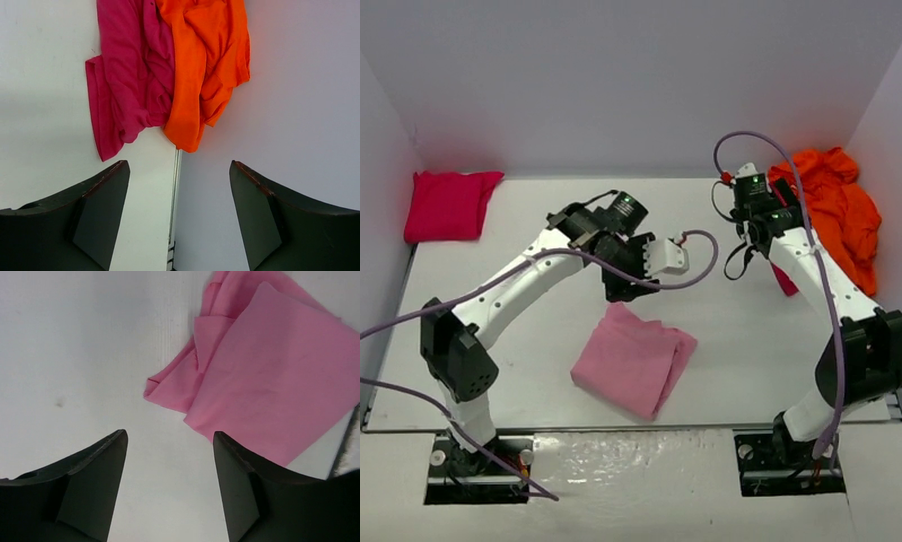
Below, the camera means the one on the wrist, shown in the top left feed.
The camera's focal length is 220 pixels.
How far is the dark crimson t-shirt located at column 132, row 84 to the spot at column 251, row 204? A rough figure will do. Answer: About 27 cm apart.
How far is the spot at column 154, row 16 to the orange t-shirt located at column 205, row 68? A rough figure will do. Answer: About 11 cm apart.
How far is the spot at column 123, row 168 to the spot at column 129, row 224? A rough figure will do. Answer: About 29 cm apart.
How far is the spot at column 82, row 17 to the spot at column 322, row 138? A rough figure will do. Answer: About 39 cm apart.
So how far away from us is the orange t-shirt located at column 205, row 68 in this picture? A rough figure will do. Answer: It's about 37 cm away.
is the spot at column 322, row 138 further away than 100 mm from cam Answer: Yes.
